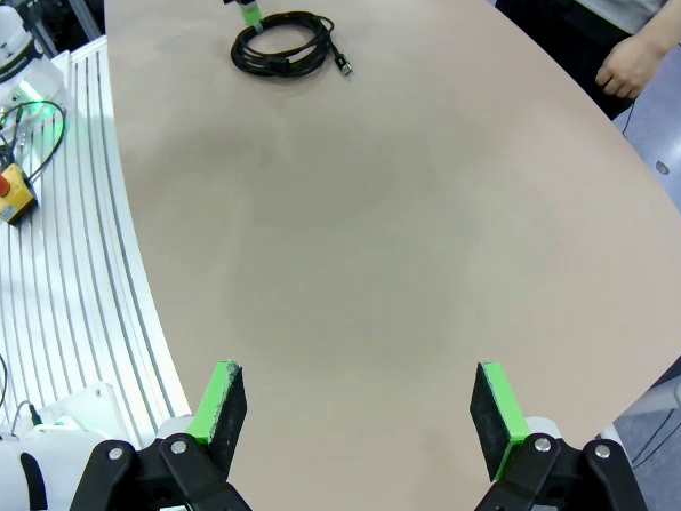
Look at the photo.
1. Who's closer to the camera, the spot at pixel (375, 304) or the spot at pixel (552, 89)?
the spot at pixel (375, 304)
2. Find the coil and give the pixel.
(282, 44)
